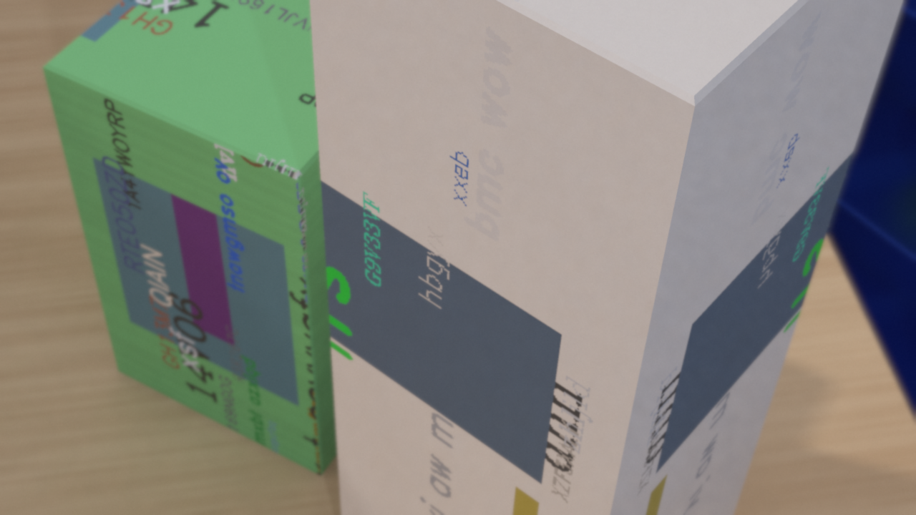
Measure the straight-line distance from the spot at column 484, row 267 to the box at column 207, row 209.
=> 95 millimeters
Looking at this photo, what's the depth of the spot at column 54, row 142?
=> 448 millimeters
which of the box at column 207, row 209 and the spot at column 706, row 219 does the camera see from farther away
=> The box at column 207, row 209
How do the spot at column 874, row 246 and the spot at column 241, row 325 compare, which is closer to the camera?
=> The spot at column 241, row 325
